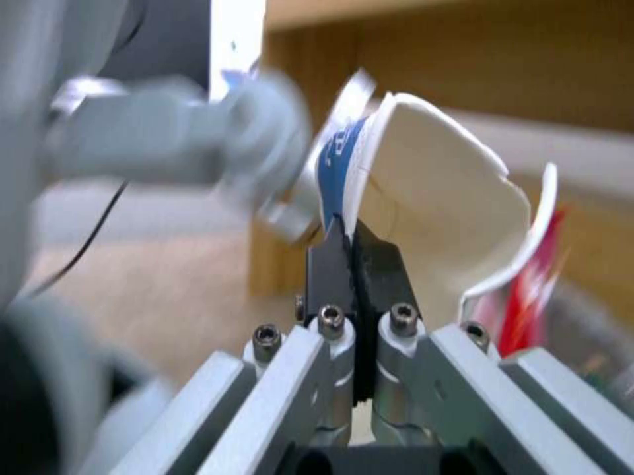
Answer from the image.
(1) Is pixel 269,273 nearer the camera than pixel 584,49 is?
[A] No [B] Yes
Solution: A
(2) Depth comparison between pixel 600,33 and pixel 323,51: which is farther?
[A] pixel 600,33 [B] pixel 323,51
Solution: B
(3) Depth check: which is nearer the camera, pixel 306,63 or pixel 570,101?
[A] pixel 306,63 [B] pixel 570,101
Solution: B
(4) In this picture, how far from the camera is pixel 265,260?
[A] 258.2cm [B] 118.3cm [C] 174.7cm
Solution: B
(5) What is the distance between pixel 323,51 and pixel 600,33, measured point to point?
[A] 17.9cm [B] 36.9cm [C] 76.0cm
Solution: C
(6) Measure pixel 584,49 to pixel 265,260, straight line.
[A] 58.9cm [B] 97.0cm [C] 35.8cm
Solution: B
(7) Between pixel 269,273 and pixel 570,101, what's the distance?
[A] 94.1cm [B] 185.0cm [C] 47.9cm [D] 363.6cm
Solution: A
